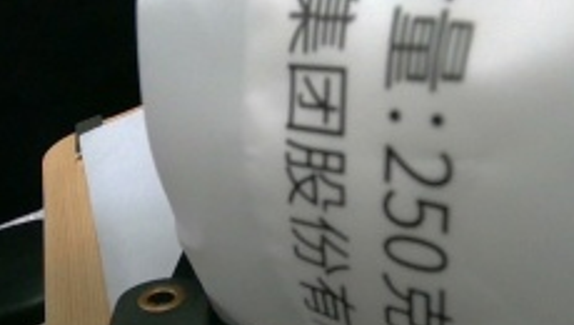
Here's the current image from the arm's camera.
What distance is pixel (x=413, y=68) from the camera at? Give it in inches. 2.0
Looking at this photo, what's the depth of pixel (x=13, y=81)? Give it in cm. 102.8
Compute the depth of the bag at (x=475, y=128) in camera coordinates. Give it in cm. 5.0
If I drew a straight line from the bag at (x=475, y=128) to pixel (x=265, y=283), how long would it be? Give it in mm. 38
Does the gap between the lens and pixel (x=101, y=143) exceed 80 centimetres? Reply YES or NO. NO
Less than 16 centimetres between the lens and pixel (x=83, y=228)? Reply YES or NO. NO
